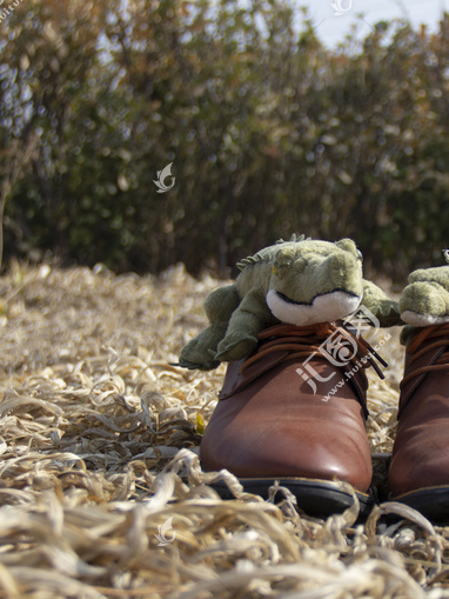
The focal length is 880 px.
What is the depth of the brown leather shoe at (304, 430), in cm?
53.2
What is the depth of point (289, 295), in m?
0.564
